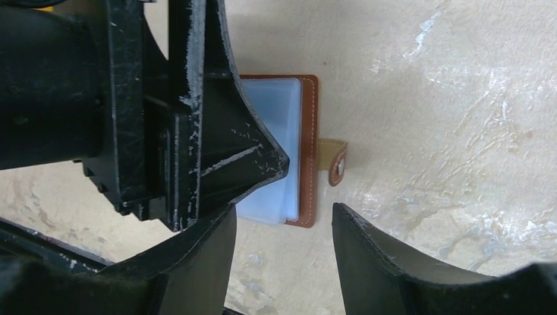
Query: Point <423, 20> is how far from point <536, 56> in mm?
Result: About 62 mm, straight-line.
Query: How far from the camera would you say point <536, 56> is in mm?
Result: I'd estimate 172 mm.
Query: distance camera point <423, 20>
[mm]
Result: Depth: 187 mm.
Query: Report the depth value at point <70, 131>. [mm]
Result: Depth: 115 mm.
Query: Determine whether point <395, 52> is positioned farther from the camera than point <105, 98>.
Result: Yes.
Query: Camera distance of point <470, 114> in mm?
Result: Roughly 188 mm.
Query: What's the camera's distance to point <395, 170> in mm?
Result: About 209 mm from the camera.
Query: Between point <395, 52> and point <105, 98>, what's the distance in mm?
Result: I'd say 159 mm.
